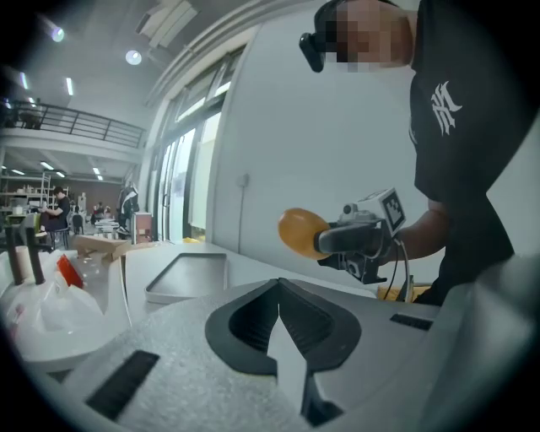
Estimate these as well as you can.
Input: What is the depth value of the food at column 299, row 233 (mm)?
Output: Approximately 164 millimeters
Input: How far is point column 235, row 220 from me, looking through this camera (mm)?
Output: Approximately 872 millimeters
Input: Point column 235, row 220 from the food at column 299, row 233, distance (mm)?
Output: Approximately 766 millimeters
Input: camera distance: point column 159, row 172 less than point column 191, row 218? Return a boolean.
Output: False
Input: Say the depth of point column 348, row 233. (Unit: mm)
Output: Approximately 136 millimeters
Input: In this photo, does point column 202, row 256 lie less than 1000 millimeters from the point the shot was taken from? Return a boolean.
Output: True
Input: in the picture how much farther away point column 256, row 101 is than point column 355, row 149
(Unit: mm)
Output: Approximately 256 millimeters
